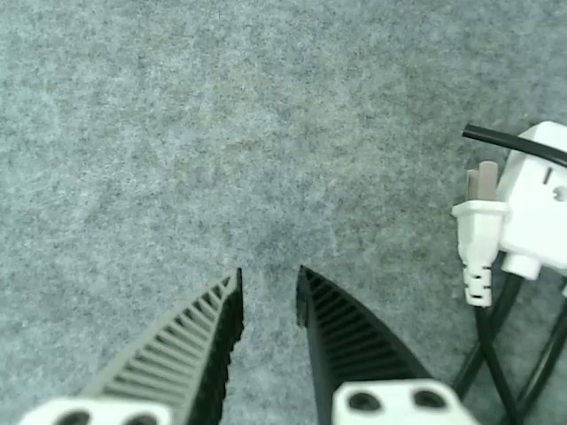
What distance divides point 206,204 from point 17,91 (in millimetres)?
90

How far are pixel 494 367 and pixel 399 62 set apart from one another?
0.118 meters

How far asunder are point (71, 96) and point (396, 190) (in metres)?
0.133

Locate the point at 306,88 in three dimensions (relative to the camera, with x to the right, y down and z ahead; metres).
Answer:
(0.013, -0.047, 0.159)

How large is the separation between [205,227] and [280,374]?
0.196ft

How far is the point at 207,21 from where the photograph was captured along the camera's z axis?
0.163m

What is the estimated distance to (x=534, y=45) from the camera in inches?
6.31

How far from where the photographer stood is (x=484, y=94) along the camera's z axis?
0.158 m

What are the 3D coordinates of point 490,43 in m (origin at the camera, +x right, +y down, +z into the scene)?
(0.086, -0.065, 0.161)

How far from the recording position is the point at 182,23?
0.536 feet

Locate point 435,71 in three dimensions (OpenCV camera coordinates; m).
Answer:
(0.063, -0.054, 0.160)

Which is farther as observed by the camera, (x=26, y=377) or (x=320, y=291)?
(x=26, y=377)

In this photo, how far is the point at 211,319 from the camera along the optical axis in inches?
4.05

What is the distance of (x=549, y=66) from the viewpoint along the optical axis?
6.27 inches

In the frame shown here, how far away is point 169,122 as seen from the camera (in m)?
0.159

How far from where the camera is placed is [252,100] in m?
0.159

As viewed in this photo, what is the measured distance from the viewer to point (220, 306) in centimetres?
10.6

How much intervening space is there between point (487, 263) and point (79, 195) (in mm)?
150

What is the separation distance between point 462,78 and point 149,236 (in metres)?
0.136
